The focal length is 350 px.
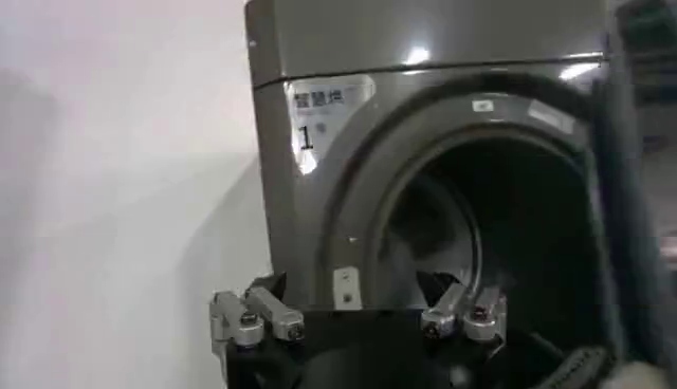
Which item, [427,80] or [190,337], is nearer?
[427,80]

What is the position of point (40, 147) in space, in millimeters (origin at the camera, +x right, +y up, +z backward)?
(-926, 160, -1073)

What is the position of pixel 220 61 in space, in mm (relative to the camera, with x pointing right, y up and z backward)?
(-406, 469, -1187)

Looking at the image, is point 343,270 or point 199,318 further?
point 199,318

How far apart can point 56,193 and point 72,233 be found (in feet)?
0.434

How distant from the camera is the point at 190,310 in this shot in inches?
41.68

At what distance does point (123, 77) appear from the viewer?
1.138m

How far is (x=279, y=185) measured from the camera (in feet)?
1.510

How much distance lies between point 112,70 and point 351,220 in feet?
3.633

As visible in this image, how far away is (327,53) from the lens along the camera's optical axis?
0.481 meters

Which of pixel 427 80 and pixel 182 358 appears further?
pixel 182 358

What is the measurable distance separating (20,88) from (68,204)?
40.6cm

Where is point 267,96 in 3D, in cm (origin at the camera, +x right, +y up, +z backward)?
(-9.8, 13.8, -47.0)

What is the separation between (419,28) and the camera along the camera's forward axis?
0.500 m

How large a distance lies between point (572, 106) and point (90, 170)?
1.262m

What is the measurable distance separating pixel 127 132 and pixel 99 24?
38.9 cm

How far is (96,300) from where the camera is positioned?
1028 millimetres

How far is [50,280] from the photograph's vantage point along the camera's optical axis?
1.021m

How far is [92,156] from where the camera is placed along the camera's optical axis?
1.088 meters

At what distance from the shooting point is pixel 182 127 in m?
1.138

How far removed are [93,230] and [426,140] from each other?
3.452ft
